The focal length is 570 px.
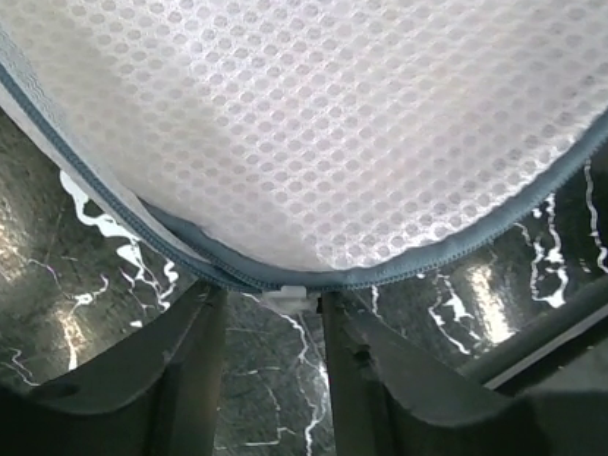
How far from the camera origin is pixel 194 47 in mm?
117

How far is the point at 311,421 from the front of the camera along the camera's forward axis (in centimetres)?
30.2

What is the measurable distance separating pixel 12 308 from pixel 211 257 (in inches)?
5.81

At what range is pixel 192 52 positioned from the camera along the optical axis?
117mm

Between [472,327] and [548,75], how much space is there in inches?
9.02

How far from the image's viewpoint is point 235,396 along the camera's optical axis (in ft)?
0.920

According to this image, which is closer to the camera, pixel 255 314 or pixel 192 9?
pixel 192 9

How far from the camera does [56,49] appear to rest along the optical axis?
4.44 inches

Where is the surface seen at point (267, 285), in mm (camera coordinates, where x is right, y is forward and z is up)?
(-8, 126, -13)

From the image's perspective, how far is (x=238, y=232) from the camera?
0.125 meters

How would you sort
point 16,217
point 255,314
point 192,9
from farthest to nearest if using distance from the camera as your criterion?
point 255,314
point 16,217
point 192,9

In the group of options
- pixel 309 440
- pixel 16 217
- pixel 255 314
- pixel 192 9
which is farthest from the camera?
pixel 309 440

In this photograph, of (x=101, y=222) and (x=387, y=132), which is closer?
(x=387, y=132)

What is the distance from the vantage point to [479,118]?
0.117 meters

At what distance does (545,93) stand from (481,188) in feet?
0.073

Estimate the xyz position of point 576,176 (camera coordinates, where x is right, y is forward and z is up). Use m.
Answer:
(0.147, 0.312, 0.028)

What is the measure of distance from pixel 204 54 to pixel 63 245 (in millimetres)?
142

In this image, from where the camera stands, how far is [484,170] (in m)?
0.118

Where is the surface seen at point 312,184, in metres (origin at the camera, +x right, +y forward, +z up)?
(0.002, 0.123, 0.009)

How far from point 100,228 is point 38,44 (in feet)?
0.421

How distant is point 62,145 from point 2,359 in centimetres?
15.8

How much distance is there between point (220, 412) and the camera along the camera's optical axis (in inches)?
11.01

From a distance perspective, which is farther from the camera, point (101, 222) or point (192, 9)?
point (101, 222)
